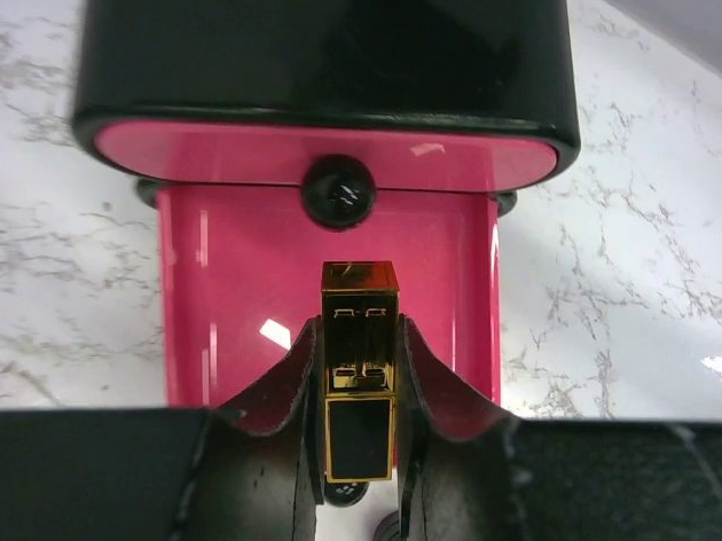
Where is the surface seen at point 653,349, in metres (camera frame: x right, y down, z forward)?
(0.228, 0.061, 0.341)

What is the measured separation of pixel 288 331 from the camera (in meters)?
0.263

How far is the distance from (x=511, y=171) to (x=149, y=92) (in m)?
0.139

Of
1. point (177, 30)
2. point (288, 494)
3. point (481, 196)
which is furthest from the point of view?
point (481, 196)

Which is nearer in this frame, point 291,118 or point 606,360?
point 291,118

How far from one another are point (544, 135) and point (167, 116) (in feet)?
0.431

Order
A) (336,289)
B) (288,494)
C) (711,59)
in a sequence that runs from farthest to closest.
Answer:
(711,59)
(336,289)
(288,494)

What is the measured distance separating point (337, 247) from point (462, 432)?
0.673 feet

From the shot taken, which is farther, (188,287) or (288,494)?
(188,287)

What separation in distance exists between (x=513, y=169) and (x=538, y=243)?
0.179 m

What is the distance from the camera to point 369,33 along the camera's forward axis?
15.6 centimetres

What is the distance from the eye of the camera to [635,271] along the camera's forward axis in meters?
0.351

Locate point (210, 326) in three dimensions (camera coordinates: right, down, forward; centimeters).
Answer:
(-8.6, 3.2, 25.7)

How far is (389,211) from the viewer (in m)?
0.260

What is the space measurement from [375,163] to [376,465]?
0.370 feet

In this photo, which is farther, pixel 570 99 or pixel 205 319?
pixel 205 319

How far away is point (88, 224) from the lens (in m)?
0.318

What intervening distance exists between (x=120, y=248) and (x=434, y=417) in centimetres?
30.6

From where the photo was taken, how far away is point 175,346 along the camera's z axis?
23.3cm

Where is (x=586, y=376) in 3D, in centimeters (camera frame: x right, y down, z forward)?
(16.9, 8.0, 33.2)

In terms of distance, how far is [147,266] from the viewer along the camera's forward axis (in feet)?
1.037

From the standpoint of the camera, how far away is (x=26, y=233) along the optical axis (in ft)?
1.026

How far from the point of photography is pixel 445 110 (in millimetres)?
154
